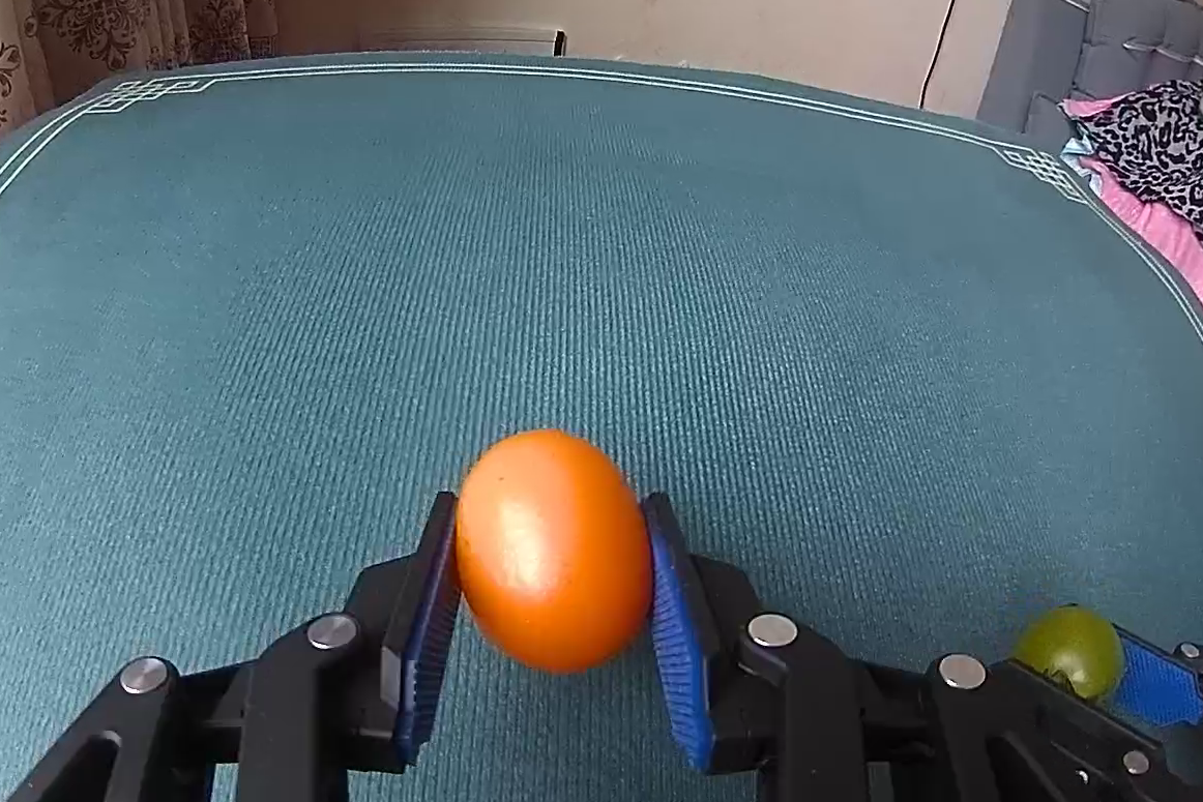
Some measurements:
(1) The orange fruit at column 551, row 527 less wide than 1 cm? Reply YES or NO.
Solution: NO.
